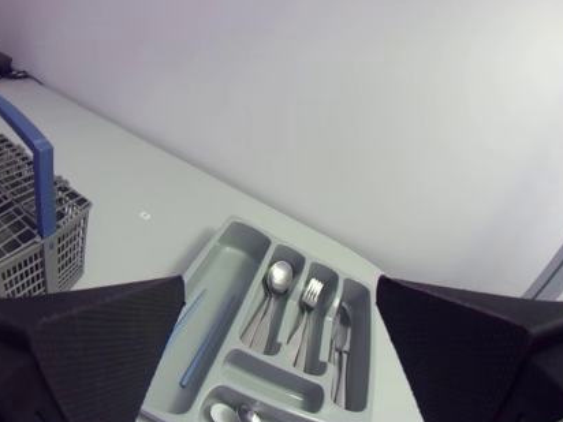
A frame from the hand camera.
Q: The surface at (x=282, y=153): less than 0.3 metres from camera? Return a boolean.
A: False
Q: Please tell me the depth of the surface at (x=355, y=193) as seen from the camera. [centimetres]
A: Approximately 71.4 centimetres.
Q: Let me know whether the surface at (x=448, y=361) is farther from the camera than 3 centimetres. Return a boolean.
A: True
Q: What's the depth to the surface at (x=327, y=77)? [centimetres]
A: Approximately 62.0 centimetres.
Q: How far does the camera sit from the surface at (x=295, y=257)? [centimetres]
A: Approximately 52.7 centimetres.
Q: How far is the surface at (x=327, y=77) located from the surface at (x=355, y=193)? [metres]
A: Approximately 0.274 metres.
